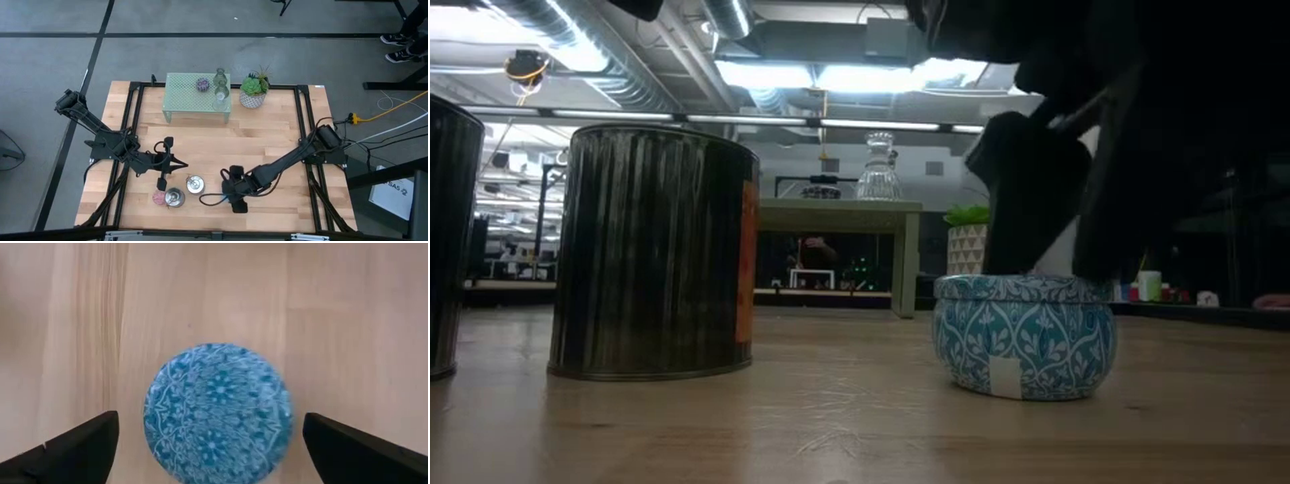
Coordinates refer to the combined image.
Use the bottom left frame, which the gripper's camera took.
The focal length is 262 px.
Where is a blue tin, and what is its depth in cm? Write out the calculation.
Pixel: (217, 416)
Endpoints: (143, 418), (291, 418)
Size in pixels = 291 - 143 = 148 px
Physical size ≈ 5.9 cm
Depth = focal length · physical size / size in pixels = 262 · 5.9 / 148 = 10.4 cm
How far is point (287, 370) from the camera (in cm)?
14.2
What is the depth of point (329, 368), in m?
0.14
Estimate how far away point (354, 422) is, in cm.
13.7
